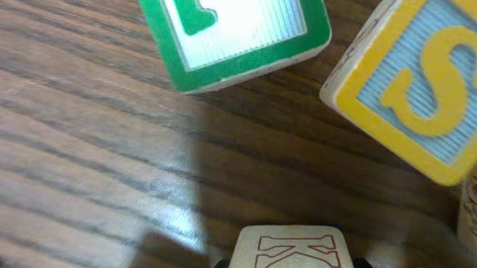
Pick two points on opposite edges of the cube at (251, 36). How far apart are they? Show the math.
Physical size ≈ 3.1 cm
Opposite edges: (154, 36), (330, 36)
Size in pixels = 330 − 154 = 176 px
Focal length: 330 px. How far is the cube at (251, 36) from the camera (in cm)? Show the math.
Depth = focal length × physical size / size in pixels = 330 × 3.1 / 176 = 5.8 cm
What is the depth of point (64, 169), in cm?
9.5
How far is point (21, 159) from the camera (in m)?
0.094
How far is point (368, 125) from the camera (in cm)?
6.1
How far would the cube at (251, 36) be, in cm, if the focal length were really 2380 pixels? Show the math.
Depth = focal length × physical size / size in pixels = 2380 × 3.1 / 176 = 41.9 cm
